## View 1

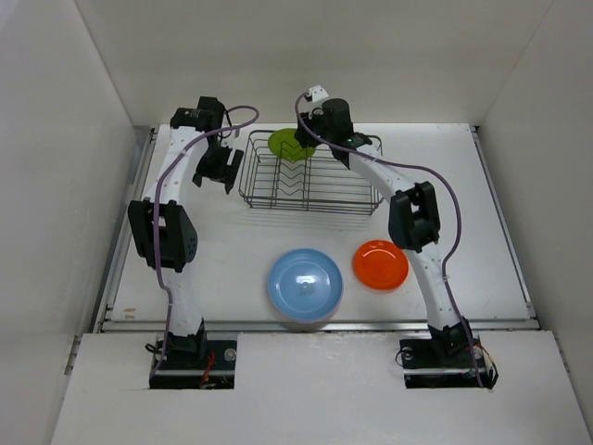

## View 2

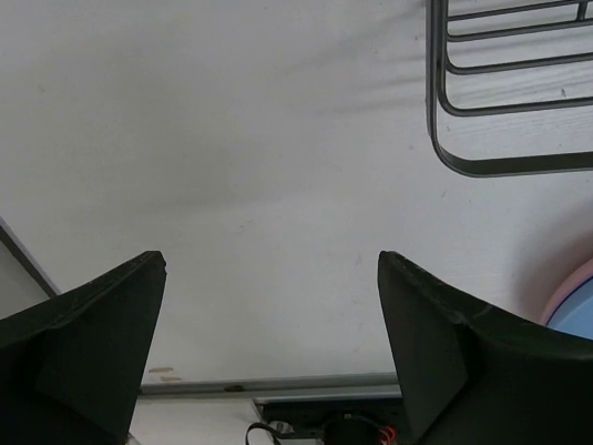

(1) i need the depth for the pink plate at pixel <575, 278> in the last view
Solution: Somewhere near 31.3 cm.
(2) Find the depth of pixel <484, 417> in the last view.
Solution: It's 7.1 cm away.
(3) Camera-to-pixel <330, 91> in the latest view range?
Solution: I'd say 26.3 cm.
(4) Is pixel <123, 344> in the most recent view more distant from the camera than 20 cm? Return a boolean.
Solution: False
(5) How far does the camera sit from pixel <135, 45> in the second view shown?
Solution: Approximately 25.3 cm.
